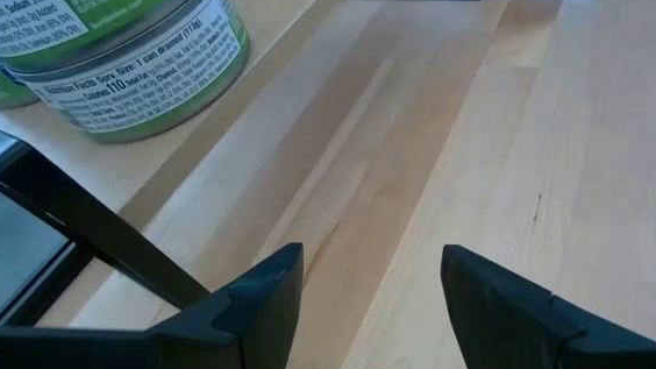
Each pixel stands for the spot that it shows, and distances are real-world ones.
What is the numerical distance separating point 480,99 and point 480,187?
0.09 m

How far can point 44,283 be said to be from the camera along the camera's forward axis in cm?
29.0

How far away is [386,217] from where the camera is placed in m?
0.26

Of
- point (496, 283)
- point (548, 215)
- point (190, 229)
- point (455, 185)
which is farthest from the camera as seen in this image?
point (190, 229)

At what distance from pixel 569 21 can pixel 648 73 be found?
90mm

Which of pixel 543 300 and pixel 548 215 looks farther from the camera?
pixel 548 215

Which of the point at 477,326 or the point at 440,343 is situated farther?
the point at 440,343

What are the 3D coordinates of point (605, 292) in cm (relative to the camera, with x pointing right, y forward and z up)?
(14.7, 19.3, -5.7)

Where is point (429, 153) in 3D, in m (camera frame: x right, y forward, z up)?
(0.077, 0.284, 0.024)

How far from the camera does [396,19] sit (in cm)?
41.5

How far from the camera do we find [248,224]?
290mm

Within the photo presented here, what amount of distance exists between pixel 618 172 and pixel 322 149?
0.21 meters

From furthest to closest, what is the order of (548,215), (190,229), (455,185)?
1. (190,229)
2. (455,185)
3. (548,215)

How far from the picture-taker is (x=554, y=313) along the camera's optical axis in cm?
6.6

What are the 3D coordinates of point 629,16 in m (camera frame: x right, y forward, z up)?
(0.256, 0.317, 0.142)

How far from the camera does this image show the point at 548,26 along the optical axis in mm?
338

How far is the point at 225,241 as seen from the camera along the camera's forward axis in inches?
11.24

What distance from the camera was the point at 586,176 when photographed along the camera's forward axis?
9.33 inches

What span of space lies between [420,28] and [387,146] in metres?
0.17

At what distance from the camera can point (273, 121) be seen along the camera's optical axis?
14.16 inches

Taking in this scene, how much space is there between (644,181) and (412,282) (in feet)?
0.51

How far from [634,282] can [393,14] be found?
1.125 feet
